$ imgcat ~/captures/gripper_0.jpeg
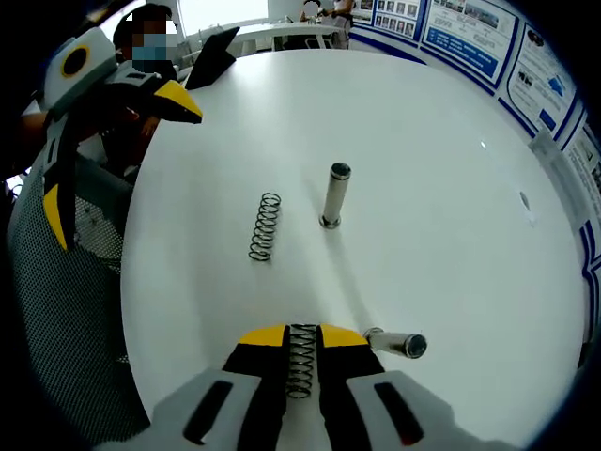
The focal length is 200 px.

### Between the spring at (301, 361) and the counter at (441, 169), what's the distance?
24.3 cm

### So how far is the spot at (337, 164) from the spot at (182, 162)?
18.4 cm

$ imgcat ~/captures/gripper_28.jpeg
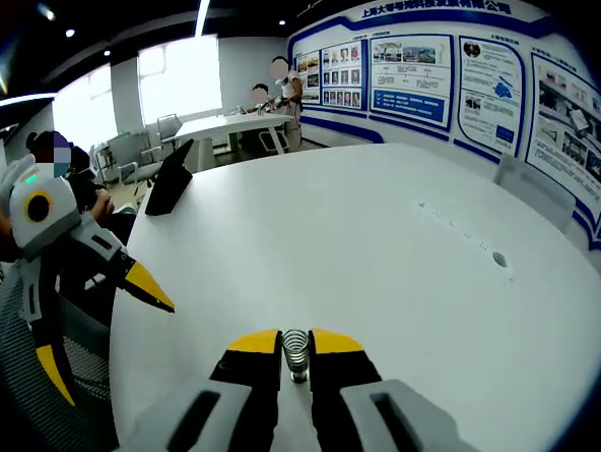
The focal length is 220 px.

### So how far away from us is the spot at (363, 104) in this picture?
251.9 cm

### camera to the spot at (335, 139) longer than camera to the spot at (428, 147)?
Yes

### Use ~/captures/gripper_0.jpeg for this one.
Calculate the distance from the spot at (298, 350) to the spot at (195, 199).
15.4 cm

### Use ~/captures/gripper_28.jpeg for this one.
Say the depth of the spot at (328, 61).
269.8 cm

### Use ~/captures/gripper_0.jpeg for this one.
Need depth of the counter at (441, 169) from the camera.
18.7 cm

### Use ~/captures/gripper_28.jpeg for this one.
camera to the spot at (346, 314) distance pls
21.5 cm

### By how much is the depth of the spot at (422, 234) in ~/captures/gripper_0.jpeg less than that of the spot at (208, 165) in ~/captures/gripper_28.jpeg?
193.1 cm

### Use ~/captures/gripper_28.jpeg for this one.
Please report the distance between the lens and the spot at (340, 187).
48.5 cm

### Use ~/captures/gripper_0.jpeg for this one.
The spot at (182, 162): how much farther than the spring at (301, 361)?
7.8 cm

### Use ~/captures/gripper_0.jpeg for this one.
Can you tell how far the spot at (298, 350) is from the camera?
11.3 cm

